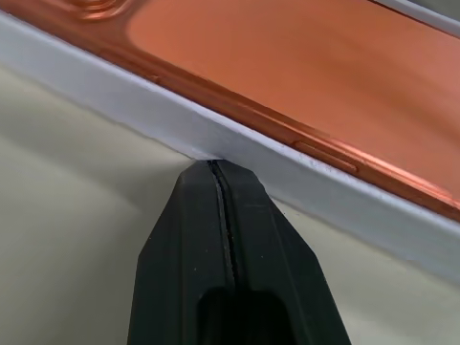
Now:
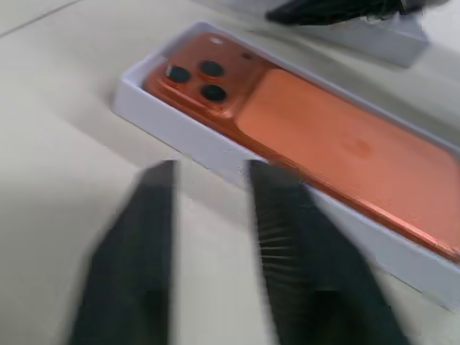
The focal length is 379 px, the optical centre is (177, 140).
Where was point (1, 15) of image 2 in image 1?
out of view
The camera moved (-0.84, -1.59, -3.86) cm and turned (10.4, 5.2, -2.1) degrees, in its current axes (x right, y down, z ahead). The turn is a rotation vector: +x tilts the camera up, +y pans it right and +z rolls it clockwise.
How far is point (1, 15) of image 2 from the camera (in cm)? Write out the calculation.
Same point in image 1: out of view, so can't triangulate
Depth by eye ≈ 21.3 cm
